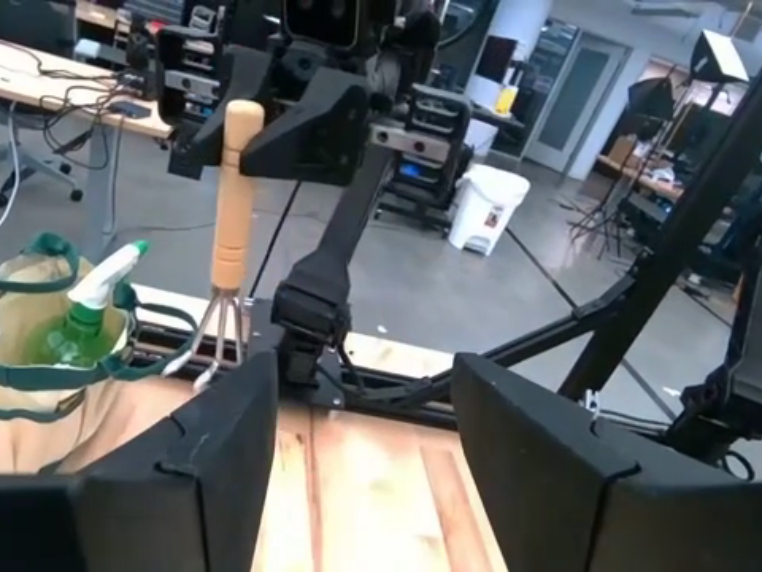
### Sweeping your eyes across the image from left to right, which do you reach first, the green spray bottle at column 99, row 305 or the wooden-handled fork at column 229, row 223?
the green spray bottle

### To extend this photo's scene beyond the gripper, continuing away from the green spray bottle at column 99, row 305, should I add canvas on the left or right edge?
right

